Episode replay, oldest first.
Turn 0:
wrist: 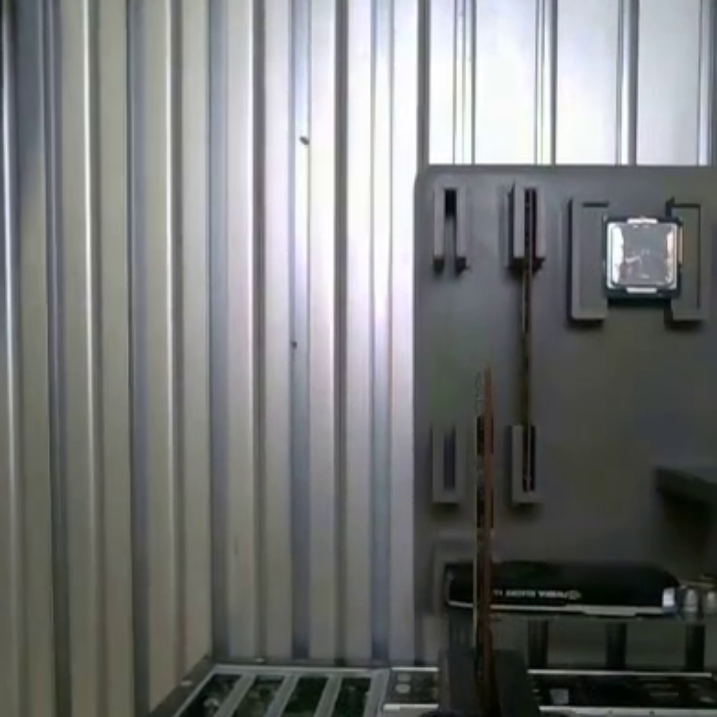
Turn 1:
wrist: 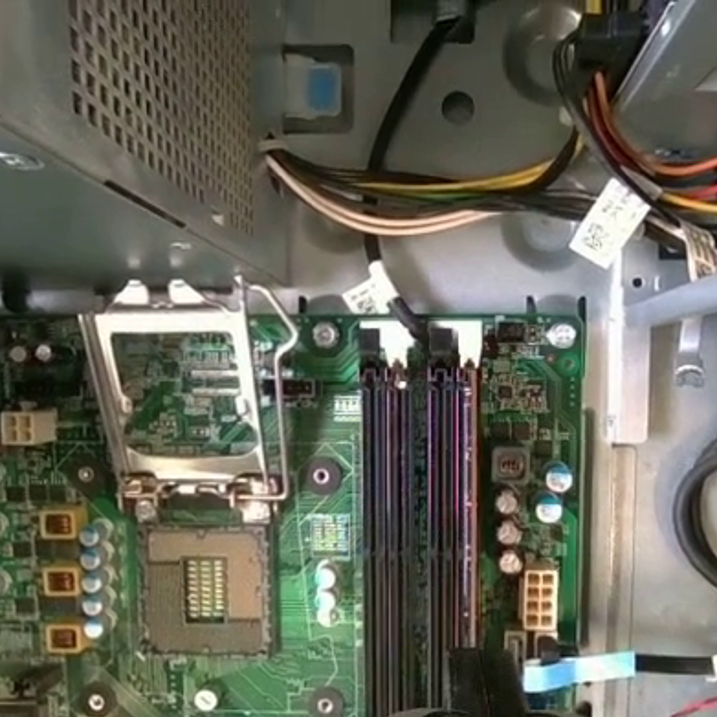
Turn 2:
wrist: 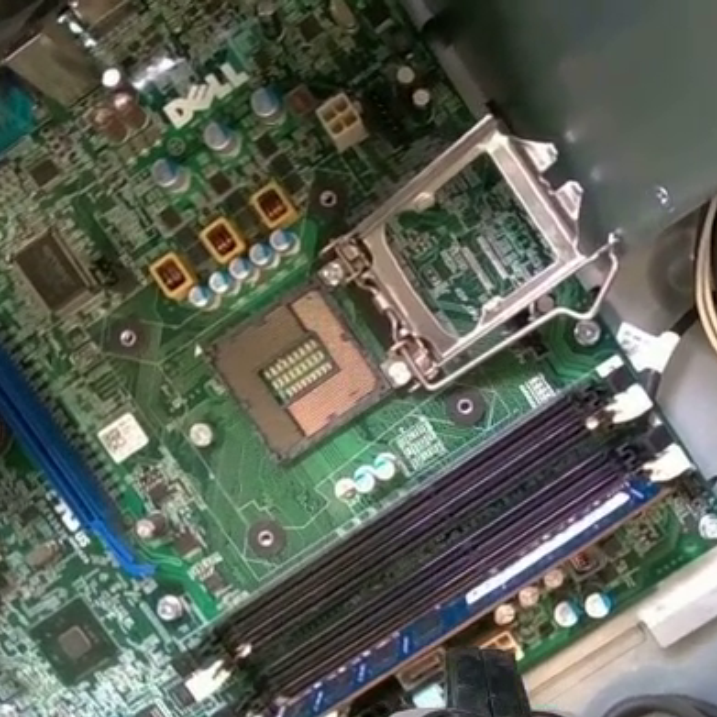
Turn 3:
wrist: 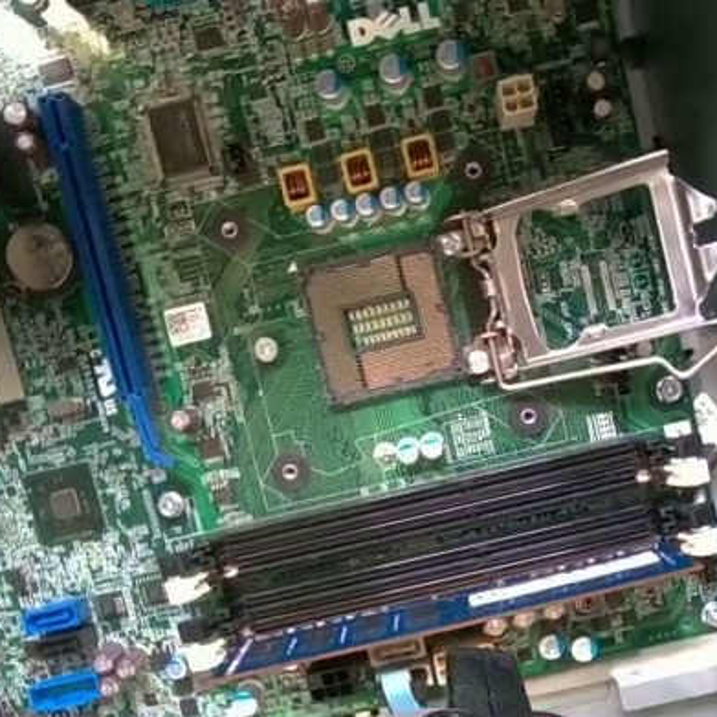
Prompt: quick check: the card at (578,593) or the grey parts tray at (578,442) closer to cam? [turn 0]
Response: card

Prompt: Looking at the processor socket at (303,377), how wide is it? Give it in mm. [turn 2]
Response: 40

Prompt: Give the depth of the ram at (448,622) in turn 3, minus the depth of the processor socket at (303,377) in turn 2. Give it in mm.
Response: -31

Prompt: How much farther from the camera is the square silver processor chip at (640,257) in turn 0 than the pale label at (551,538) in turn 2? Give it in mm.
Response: 121

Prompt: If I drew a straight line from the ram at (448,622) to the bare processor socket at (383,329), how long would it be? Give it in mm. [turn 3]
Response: 89

